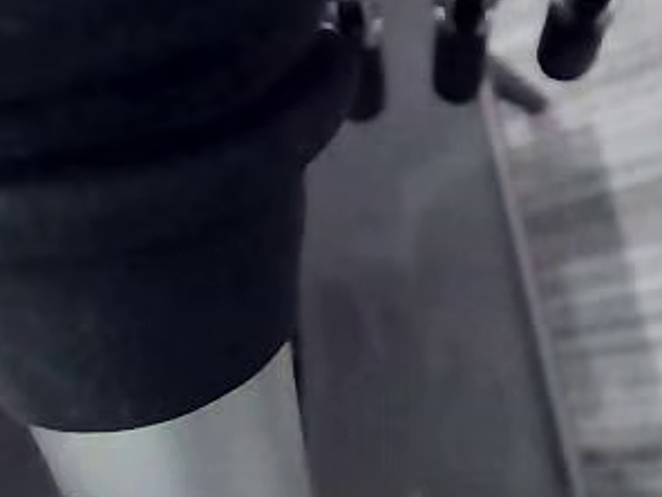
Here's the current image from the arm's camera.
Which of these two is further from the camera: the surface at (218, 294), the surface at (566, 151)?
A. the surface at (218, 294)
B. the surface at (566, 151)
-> B
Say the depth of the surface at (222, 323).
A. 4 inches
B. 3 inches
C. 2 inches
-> B
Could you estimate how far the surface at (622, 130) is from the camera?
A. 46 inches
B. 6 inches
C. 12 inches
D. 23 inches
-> D
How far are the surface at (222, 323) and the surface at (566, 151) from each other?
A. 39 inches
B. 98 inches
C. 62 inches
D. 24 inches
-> D
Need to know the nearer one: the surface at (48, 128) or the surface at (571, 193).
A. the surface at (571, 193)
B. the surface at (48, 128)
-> B
